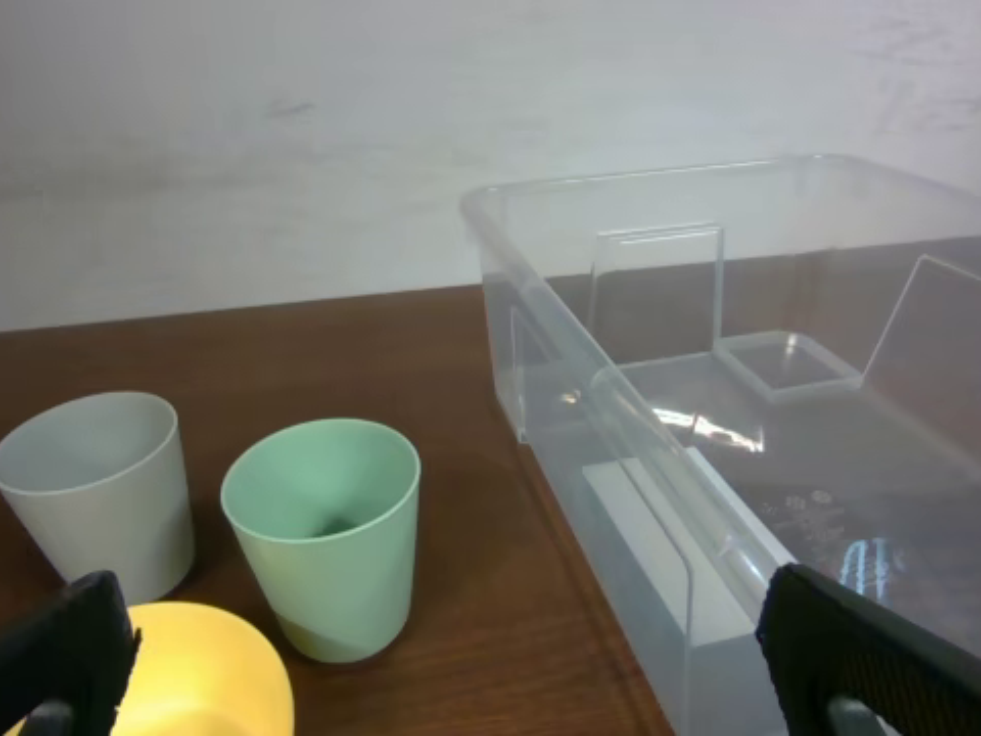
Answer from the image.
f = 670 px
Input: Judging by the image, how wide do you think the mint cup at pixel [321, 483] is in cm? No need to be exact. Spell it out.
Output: Seven centimetres.
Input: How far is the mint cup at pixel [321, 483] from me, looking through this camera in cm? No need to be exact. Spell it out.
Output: Thirty-one centimetres.
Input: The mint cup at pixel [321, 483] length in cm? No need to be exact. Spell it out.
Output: Ten centimetres.
